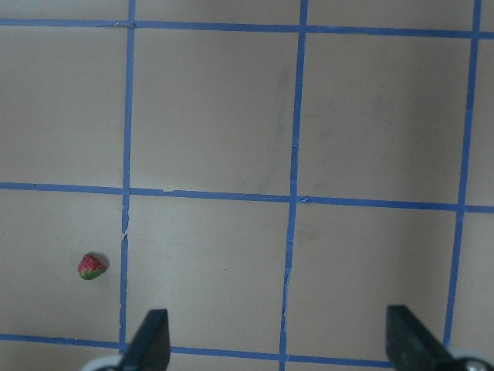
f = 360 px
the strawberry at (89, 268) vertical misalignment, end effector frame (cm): 10 down
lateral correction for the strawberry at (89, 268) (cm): 24 left
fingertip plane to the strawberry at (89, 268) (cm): 34
